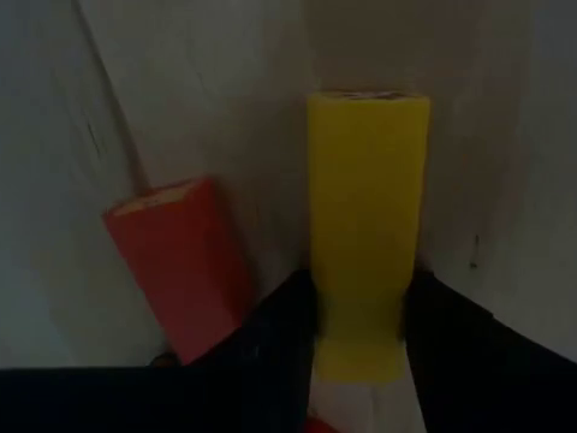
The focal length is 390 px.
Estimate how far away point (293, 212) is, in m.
0.102
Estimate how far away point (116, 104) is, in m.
0.092
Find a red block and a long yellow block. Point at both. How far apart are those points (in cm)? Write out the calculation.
Red block: at (170, 227), depth ≈ 8.4 cm
Long yellow block: at (368, 125), depth ≈ 7.7 cm
Gap in the image plane ≈ 4.7 cm
Depth gap = 8.4 − 7.7 = 0.7 cm
Straight-line distance = √(gap in the image plane² + depth gap²) = √(4.7² + 0.7²) = 4.8 cm
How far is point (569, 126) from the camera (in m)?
0.092
